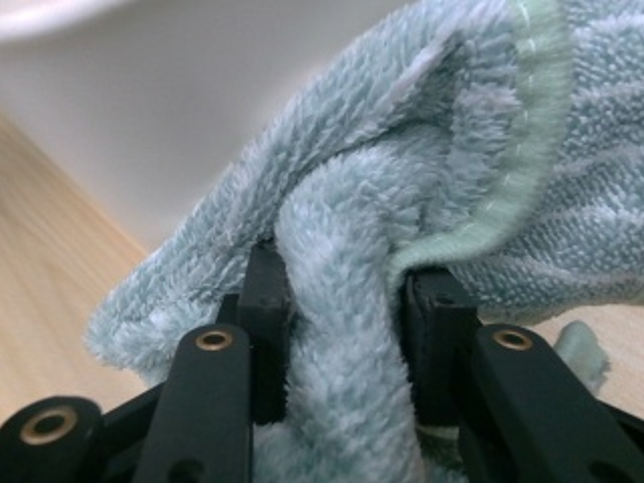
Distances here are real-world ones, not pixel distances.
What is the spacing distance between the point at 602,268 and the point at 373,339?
0.151ft

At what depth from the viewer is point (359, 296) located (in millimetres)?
77

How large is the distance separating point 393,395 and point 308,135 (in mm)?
47

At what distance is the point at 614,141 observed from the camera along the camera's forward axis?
77 mm

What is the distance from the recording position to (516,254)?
0.287 ft

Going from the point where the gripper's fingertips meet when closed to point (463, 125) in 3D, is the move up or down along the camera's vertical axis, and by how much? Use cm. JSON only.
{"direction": "up", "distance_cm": 2.6}

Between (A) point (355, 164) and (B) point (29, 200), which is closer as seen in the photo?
(A) point (355, 164)

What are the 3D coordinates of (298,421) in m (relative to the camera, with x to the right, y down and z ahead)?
(-0.004, 0.031, 0.074)

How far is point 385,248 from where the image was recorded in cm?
8.3

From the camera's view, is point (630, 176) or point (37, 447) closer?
point (37, 447)

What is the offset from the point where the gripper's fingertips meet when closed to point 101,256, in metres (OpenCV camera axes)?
(-0.120, 0.002, 0.113)

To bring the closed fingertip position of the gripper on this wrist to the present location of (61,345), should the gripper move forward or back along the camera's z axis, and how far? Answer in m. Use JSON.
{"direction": "forward", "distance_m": 0.088}

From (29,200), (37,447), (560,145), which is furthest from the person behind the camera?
(29,200)

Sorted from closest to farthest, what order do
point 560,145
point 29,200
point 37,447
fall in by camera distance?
1. point 37,447
2. point 560,145
3. point 29,200

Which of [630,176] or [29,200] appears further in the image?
[29,200]

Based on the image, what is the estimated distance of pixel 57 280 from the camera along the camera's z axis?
0.222 meters

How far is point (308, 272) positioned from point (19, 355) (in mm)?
195

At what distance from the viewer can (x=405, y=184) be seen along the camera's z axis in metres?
0.081

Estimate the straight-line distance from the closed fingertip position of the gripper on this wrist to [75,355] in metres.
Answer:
0.152

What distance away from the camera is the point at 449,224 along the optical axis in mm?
85

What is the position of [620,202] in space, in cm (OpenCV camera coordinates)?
(5.3, -0.7, 8.0)

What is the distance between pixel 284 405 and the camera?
76mm

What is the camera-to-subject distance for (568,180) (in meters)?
0.080

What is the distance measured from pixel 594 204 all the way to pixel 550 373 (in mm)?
36

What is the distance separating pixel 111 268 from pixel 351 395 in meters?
0.187

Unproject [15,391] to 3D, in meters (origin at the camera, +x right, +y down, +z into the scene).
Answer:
(-0.141, 0.069, 0.192)

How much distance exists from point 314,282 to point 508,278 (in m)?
0.040
